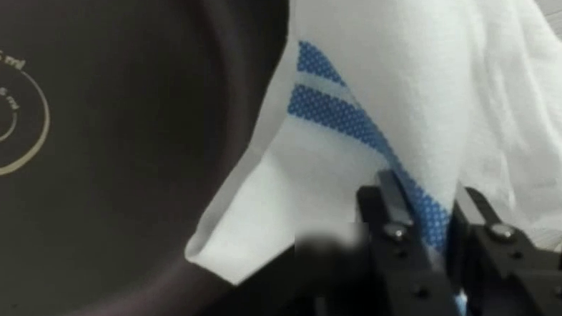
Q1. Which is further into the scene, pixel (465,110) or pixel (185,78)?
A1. Pixel (185,78).

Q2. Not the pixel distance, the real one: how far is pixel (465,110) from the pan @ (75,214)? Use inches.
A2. Approximately 8.3 inches.

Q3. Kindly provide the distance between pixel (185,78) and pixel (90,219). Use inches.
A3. Approximately 3.6 inches.

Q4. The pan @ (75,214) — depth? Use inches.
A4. Approximately 11.2 inches.

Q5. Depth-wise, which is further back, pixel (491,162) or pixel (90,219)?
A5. Pixel (90,219).

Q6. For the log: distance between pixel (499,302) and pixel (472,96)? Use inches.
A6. Approximately 3.3 inches.

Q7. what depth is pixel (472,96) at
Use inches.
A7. Approximately 6.6 inches.

